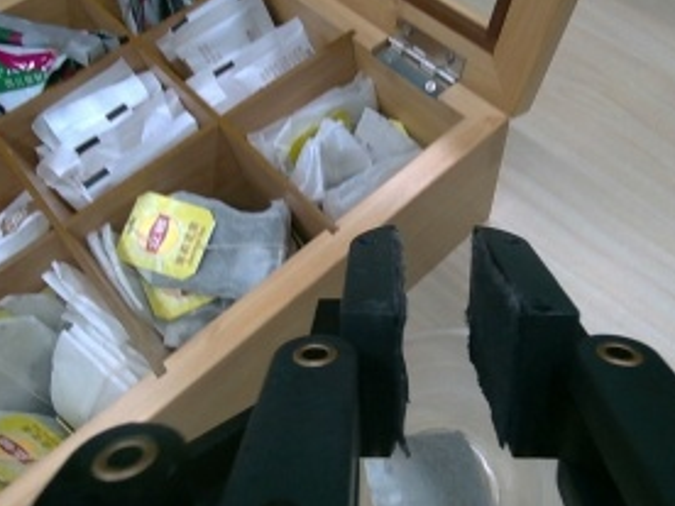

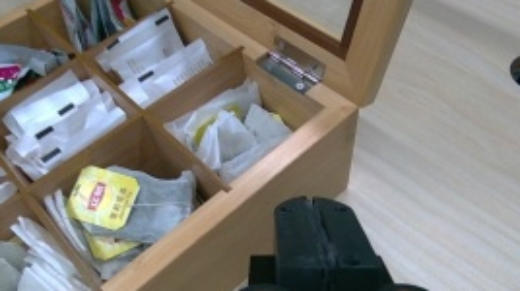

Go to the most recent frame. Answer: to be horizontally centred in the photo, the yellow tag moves right.
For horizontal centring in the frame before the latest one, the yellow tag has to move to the right.
